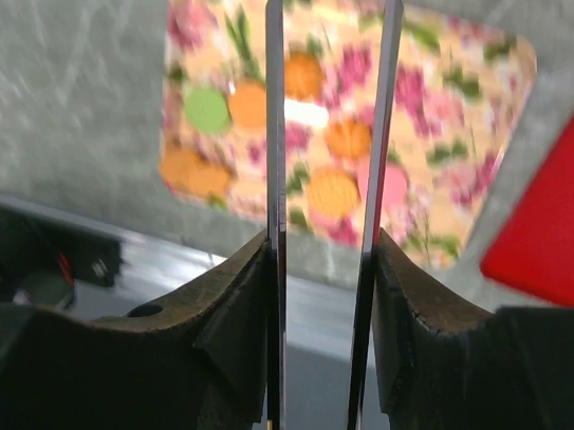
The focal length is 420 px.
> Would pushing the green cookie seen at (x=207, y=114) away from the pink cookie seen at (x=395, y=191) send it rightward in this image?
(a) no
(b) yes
a
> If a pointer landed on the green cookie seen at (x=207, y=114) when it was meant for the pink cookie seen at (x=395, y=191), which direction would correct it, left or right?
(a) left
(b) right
b
